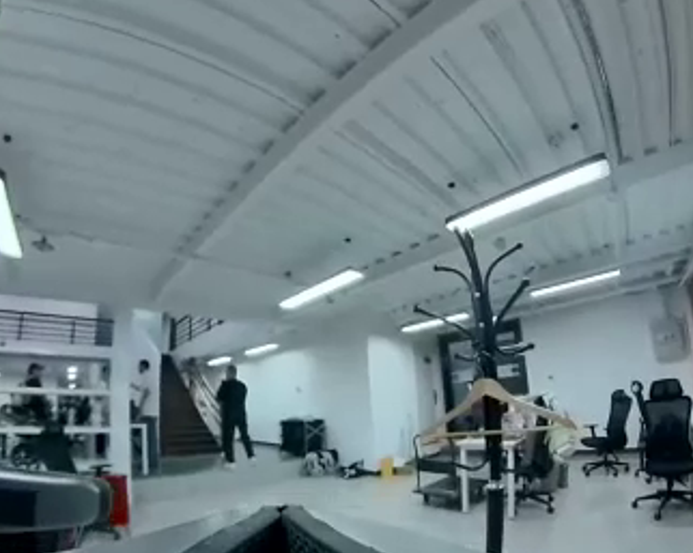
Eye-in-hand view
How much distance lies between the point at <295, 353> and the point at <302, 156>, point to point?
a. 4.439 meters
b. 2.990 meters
a
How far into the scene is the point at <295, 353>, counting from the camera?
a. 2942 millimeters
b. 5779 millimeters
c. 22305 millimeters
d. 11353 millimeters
b
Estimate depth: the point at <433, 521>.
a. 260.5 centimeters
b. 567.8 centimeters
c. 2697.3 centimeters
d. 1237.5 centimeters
a
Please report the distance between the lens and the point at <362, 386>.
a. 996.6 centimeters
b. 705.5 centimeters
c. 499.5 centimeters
c
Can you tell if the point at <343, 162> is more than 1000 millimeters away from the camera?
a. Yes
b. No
a
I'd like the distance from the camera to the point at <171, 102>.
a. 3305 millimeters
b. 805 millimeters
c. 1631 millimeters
c
